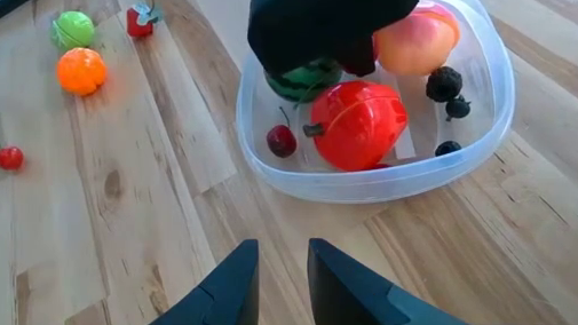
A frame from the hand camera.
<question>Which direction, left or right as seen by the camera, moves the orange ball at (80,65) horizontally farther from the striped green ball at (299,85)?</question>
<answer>left</answer>
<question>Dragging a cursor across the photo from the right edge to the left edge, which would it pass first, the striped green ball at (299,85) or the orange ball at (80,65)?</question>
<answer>the striped green ball</answer>
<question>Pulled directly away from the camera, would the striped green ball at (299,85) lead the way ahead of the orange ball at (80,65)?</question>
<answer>no</answer>
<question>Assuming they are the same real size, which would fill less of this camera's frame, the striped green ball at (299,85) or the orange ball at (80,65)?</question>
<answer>the orange ball</answer>
